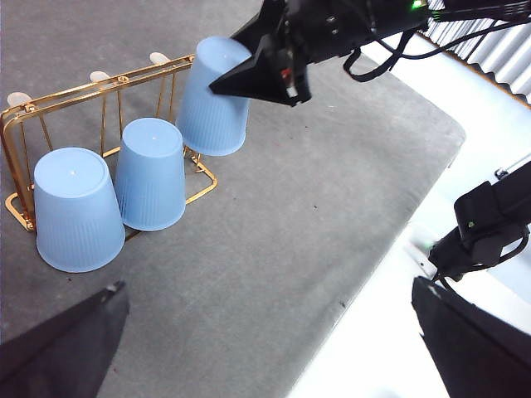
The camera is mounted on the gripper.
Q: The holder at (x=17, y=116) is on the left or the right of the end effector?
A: Left.
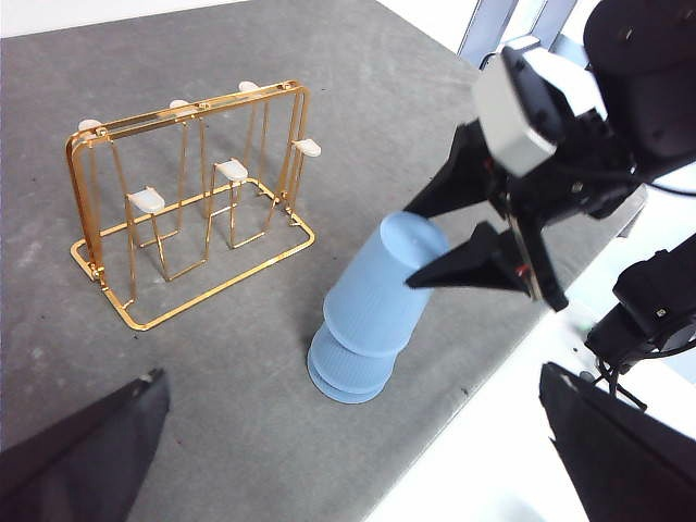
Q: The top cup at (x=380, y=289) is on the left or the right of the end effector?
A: Right.
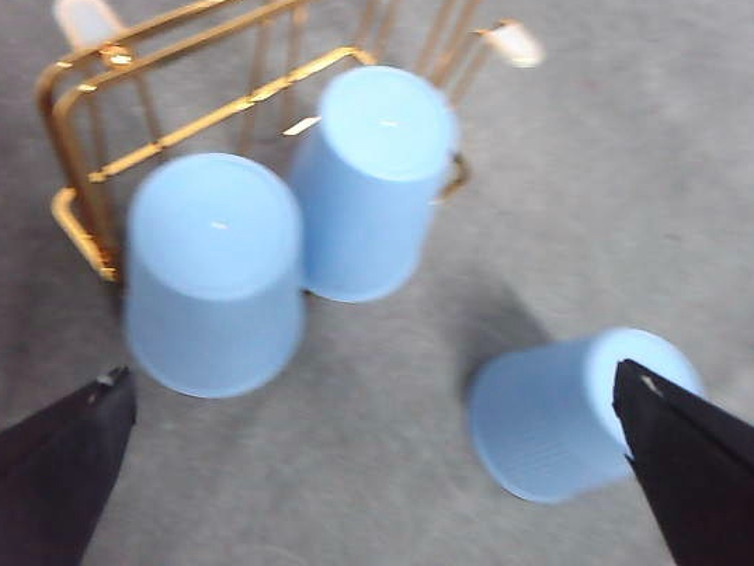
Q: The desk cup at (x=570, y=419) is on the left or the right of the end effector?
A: Right.
